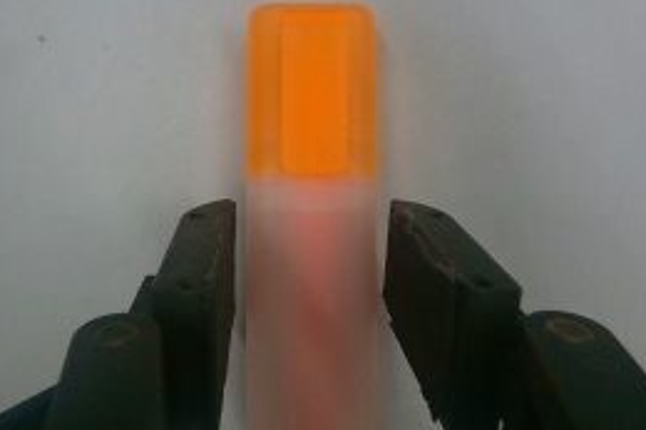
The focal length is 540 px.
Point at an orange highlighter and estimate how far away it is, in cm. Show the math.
Pixel: (311, 284)
Edge pixels: (247, 258), (373, 258)
Size in pixels = 373 − 247 = 126 px
Physical size ≈ 2.1 cm
Depth = focal length × physical size / size in pixels = 540 × 2.1 / 126 = 9.0 cm
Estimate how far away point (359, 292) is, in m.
0.089
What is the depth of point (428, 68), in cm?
12.2
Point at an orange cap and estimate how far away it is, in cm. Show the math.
Pixel: (311, 41)
Edge pixels: (311, 6), (311, 175)
Size in pixels = 175 − 6 = 169 px
Physical size ≈ 3.3 cm
Depth = focal length × physical size / size in pixels = 540 × 3.3 / 169 = 10.5 cm
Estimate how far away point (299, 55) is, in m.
0.106
